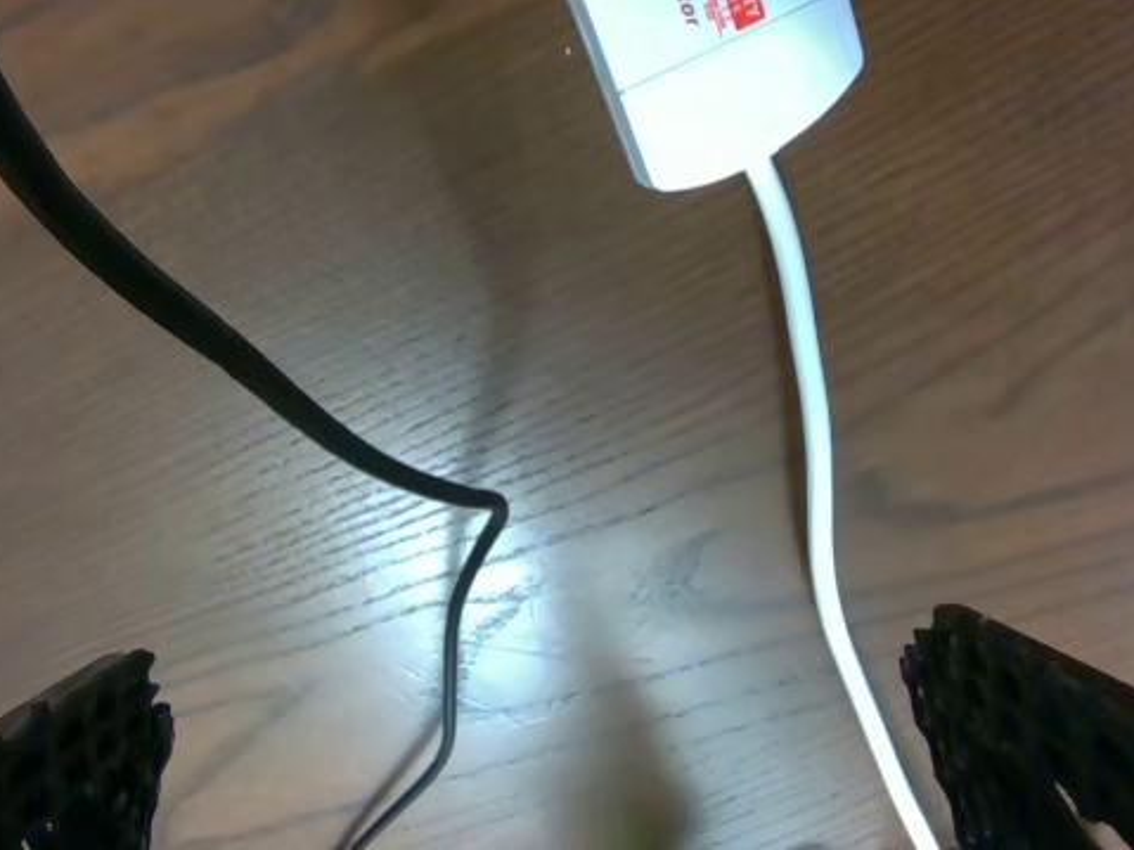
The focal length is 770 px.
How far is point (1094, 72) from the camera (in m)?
0.220
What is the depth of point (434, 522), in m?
0.262
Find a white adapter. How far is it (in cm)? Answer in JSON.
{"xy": [727, 69], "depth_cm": 19.1}
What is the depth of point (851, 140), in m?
0.225
